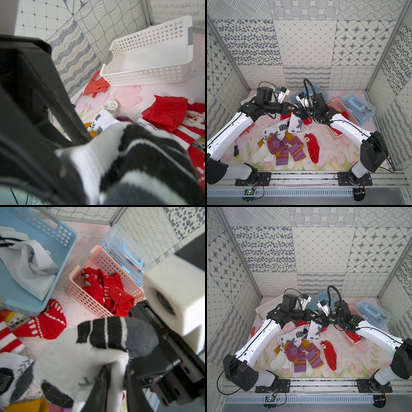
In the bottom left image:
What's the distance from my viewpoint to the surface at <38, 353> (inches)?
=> 12.6
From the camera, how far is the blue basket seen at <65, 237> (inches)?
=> 16.3
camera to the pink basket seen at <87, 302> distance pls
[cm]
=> 39.5
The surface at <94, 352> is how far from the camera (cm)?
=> 9.1
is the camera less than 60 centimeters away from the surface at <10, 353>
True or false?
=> True
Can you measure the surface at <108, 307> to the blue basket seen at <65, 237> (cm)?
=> 27.2
